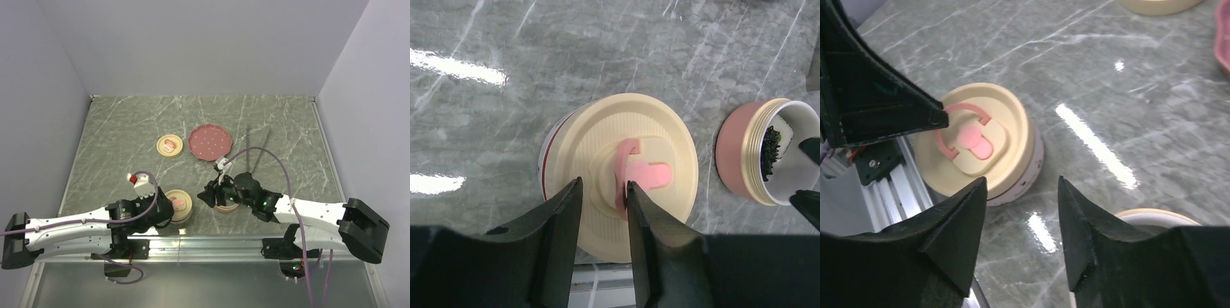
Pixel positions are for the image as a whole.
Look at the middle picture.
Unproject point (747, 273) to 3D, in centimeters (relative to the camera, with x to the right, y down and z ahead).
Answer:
(1.6, 1.4, 3.0)

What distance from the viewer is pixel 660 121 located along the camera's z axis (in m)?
0.185

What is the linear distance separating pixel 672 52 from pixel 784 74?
0.179 m

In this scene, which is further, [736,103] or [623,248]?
[736,103]

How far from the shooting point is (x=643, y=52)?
0.240 metres

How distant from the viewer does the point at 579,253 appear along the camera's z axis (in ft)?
0.768

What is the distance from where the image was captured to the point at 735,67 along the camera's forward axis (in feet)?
0.950

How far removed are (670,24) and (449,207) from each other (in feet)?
0.840

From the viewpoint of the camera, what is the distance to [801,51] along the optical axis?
1.099 feet

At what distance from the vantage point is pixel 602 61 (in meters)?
0.225

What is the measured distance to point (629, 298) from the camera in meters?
0.261

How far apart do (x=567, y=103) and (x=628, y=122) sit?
69 millimetres

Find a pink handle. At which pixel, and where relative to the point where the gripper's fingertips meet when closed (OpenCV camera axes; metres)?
(644, 175), offset (0.027, -0.004, 0.023)

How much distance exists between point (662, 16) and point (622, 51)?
58 mm

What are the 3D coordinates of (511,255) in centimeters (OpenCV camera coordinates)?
(-2.1, 2.1, 5.1)

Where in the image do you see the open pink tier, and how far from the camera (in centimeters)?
(734, 157), 25.8 centimeters

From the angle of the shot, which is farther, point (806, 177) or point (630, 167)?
point (806, 177)

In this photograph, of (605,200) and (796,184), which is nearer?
(605,200)

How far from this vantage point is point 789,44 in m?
0.325
